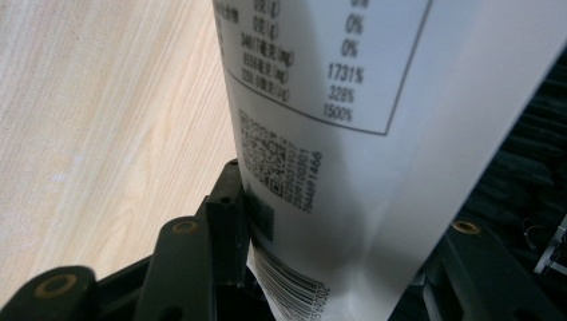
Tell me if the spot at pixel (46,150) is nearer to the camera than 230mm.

Yes

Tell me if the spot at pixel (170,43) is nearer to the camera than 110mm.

No

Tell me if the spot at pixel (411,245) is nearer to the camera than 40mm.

No

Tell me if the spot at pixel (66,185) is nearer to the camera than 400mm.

Yes

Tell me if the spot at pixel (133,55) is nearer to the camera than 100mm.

No

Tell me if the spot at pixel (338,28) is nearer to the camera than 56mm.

Yes

